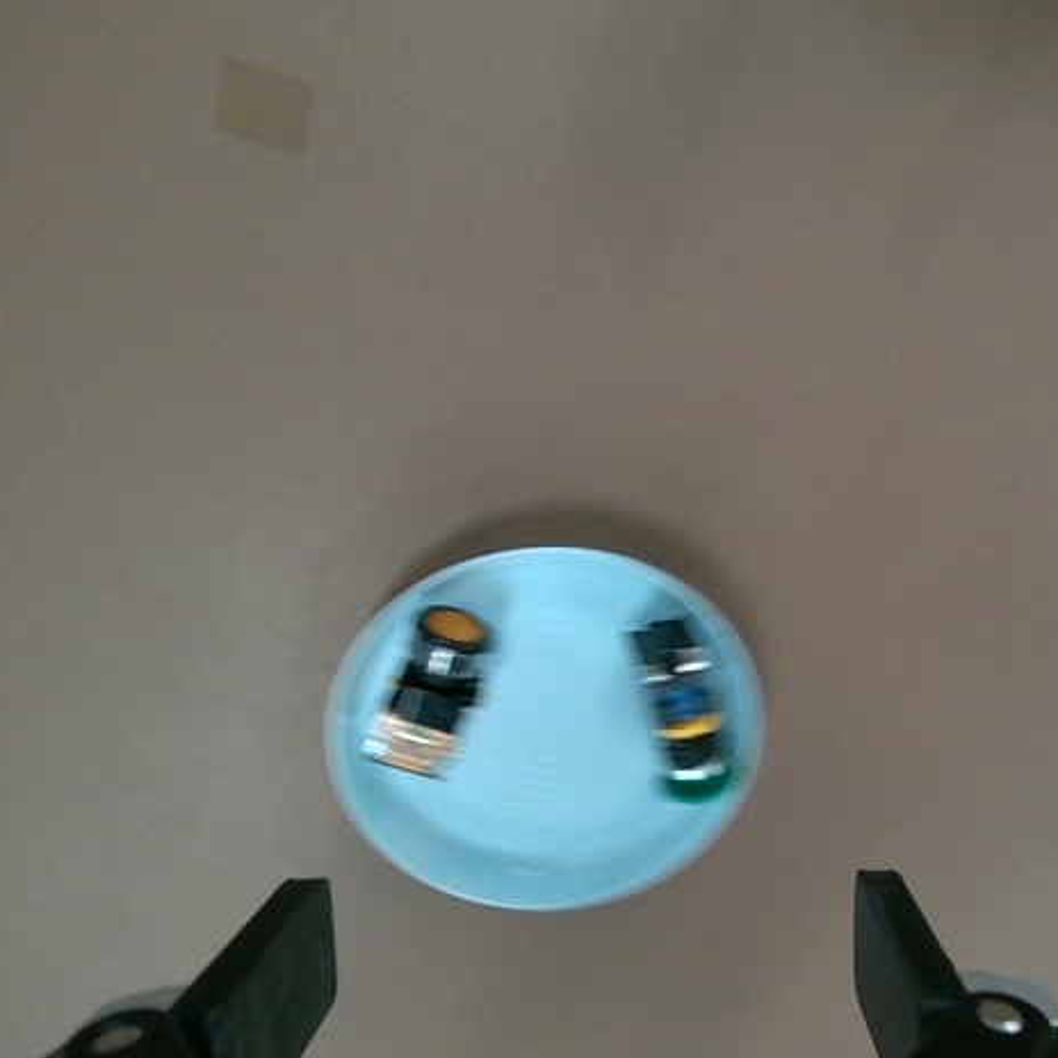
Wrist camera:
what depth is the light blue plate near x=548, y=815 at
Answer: It's 42.3 cm away.
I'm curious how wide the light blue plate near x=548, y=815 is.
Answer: Somewhere near 19.0 cm.
